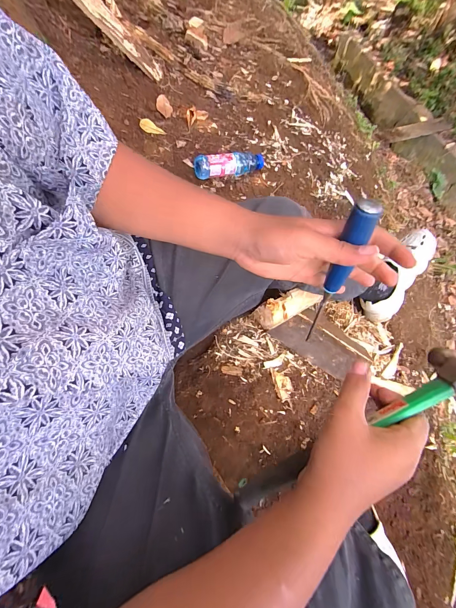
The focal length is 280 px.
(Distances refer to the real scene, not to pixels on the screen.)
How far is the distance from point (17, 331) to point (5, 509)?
12.2 cm

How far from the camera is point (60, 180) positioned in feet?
0.726

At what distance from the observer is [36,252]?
8.17 inches

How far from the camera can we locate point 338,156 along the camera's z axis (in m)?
1.164

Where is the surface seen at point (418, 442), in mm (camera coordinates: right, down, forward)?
(160, 117, 239)

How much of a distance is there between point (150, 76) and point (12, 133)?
1057 millimetres

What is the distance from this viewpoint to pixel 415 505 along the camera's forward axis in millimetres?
721

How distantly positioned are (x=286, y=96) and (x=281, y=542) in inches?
57.43

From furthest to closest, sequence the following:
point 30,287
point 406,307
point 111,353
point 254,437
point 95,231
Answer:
point 406,307, point 254,437, point 111,353, point 95,231, point 30,287

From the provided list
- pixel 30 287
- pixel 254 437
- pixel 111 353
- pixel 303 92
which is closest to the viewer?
pixel 30 287

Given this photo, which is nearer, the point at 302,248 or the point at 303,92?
the point at 302,248

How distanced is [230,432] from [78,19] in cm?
135.6

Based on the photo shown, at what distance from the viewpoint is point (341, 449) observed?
0.227 m

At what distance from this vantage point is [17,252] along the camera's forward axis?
0.635ft

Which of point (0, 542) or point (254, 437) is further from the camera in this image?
point (254, 437)

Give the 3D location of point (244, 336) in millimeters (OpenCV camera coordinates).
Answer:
(41, 80, 688)

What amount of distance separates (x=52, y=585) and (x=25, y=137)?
354mm

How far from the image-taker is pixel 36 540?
20.9 cm

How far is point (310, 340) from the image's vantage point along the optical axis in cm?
69.2

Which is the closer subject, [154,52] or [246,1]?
[154,52]

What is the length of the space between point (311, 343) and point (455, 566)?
73.8cm

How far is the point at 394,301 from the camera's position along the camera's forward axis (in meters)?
0.798

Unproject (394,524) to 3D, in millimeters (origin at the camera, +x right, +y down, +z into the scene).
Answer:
(399, 530, 681)
